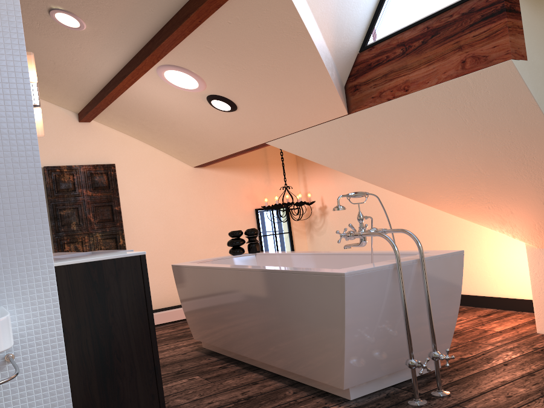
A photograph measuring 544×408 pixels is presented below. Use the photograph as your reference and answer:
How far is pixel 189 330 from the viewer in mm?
4792

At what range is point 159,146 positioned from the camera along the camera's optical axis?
548 cm

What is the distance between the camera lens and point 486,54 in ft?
8.71

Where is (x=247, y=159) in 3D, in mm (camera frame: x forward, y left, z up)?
(6118, 278, 508)

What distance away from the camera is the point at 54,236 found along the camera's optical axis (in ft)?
16.1

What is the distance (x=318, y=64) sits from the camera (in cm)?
313

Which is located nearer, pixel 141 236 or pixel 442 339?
pixel 442 339

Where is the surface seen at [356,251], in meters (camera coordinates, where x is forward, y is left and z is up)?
(3.39, -0.54, -0.30)

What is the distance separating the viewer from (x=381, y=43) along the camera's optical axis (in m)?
3.27

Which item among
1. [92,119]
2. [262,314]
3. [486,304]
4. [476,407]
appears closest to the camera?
[476,407]

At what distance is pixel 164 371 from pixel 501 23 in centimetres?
285

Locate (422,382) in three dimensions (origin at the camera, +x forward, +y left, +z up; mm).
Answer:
(2740, -782, -925)

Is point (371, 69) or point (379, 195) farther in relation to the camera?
point (379, 195)

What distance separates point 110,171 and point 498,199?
3573 millimetres

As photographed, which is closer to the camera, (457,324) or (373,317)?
(373,317)

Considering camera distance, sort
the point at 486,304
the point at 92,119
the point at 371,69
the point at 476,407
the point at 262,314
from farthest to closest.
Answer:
the point at 92,119 → the point at 486,304 → the point at 371,69 → the point at 262,314 → the point at 476,407

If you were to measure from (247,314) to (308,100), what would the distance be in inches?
57.2

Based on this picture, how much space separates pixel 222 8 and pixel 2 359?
2051mm

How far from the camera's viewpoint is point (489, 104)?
9.16ft

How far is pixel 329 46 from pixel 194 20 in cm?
82

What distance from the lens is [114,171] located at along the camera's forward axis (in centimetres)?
526

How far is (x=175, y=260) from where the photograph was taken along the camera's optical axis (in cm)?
556

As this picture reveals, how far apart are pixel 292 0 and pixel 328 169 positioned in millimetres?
3373
